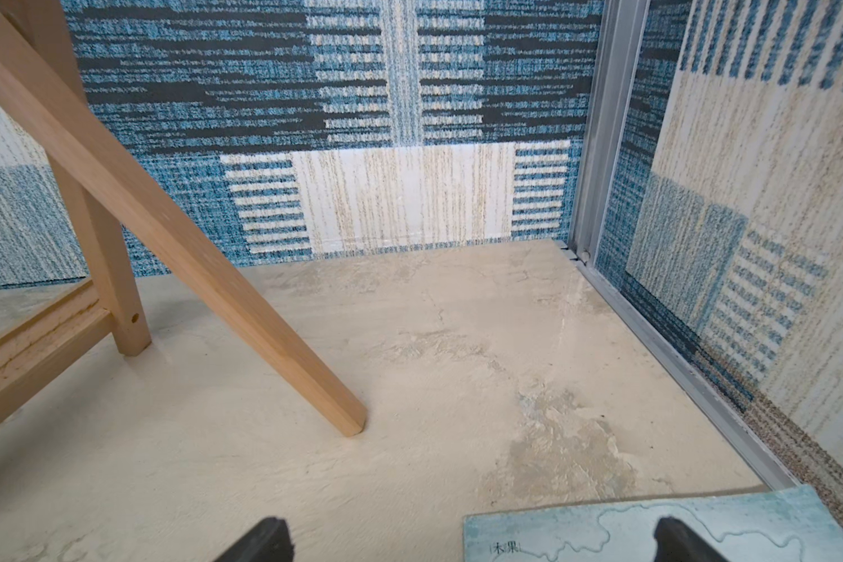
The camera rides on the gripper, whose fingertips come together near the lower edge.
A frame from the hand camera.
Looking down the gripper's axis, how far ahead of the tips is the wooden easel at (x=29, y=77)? 99 millimetres
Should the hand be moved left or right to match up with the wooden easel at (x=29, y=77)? Left
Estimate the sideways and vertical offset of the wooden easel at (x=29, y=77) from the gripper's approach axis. 164 millimetres to the left, 102 millimetres up
